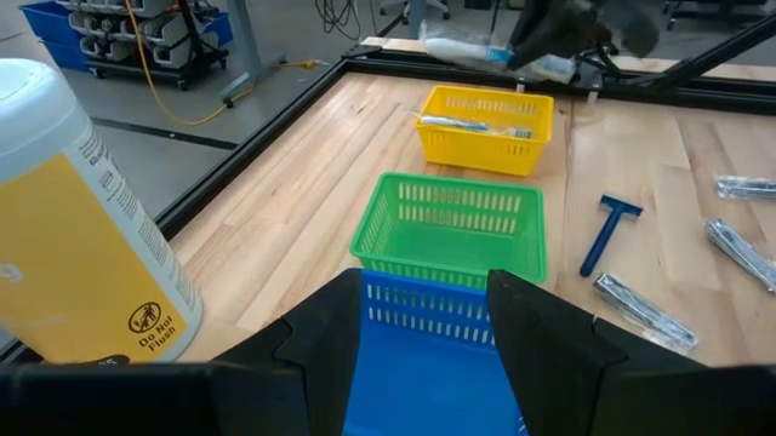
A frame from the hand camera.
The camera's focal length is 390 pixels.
Report fingertip-to-green tray at <449, 229> range. Report lengths in metres. -> 0.298 m
whats the distance to the blue tray at <429, 389> from the gripper fingers
Report lengths in metres. -> 0.203 m
